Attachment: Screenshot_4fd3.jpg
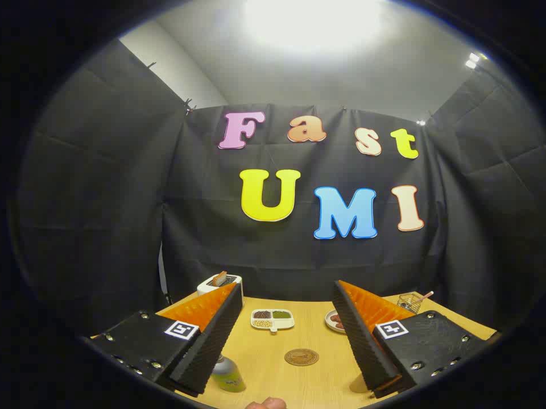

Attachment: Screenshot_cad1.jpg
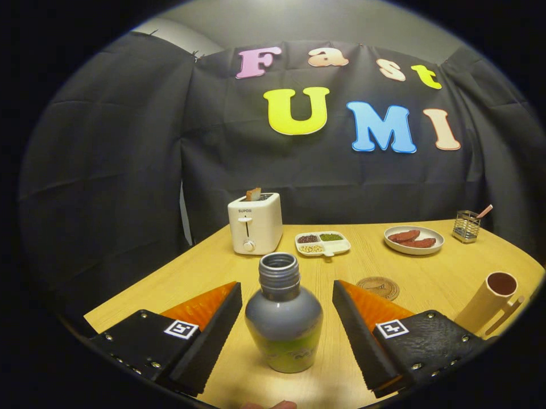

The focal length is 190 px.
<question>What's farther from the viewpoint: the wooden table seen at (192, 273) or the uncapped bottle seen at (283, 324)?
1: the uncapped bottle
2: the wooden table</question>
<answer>2</answer>
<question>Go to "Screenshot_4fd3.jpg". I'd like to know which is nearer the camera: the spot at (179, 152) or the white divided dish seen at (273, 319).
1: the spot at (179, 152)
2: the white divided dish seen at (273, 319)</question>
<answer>2</answer>
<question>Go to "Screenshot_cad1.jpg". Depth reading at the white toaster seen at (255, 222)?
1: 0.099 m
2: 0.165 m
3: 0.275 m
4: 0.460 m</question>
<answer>4</answer>
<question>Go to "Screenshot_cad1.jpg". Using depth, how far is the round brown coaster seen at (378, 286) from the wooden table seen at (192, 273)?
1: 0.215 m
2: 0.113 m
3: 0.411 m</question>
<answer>3</answer>
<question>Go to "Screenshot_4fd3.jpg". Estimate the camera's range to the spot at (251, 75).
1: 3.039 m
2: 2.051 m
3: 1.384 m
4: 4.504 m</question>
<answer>3</answer>
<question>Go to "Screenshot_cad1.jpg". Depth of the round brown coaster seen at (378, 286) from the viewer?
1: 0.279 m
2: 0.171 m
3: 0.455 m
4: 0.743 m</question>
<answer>1</answer>
